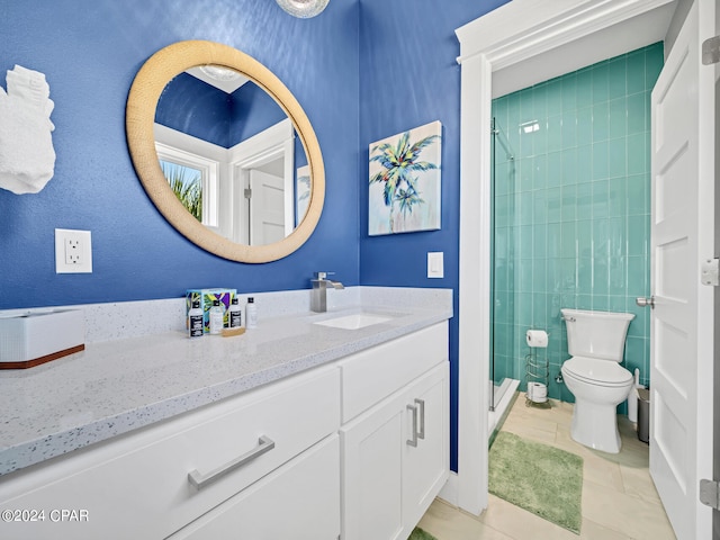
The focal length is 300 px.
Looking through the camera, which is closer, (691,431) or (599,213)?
(691,431)

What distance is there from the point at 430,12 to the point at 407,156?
716 mm

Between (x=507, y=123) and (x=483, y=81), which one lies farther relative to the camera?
(x=507, y=123)

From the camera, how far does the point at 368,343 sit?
90 cm

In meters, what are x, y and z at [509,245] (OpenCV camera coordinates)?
(1.23, -0.20, 2.50)

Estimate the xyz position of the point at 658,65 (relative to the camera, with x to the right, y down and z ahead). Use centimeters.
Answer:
(207, -141, 210)

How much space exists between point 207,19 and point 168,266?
3.05 feet

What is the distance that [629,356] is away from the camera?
7.17 ft

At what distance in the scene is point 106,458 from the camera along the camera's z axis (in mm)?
421

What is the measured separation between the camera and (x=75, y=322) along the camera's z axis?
75cm

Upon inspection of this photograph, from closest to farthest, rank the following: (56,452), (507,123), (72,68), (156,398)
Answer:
(56,452)
(156,398)
(72,68)
(507,123)

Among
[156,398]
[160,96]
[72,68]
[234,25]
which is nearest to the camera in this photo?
[156,398]

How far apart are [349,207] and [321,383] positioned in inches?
46.7

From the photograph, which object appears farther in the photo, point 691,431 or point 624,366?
point 624,366

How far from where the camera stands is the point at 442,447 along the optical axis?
137 centimetres

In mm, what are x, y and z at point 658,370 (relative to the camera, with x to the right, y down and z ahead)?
(1408, 475, 1428)

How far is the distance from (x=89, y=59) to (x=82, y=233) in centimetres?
50

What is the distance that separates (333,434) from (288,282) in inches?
30.5

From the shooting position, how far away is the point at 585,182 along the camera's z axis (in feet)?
7.77

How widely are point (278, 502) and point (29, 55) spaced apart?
4.12 feet

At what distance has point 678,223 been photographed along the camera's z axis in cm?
121

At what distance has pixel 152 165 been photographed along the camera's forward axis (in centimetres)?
98

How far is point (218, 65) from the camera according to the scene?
3.83 ft
